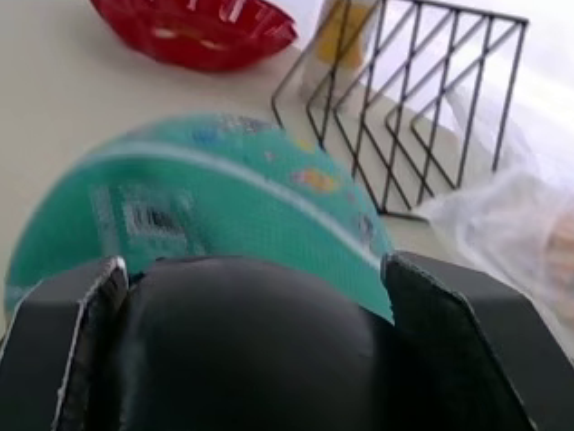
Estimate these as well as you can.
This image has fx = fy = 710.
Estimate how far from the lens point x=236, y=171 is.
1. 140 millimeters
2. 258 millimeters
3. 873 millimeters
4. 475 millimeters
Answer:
2. 258 millimeters
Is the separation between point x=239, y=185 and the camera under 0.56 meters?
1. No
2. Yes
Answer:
2. Yes
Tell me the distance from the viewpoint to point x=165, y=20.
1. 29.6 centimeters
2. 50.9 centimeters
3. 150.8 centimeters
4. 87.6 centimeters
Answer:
4. 87.6 centimeters
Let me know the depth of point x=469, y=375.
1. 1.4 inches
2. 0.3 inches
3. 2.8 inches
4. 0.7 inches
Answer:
3. 2.8 inches
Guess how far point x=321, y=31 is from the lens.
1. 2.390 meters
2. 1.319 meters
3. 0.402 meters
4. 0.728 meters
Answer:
4. 0.728 meters
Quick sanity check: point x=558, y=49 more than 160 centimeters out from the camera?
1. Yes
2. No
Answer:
2. No
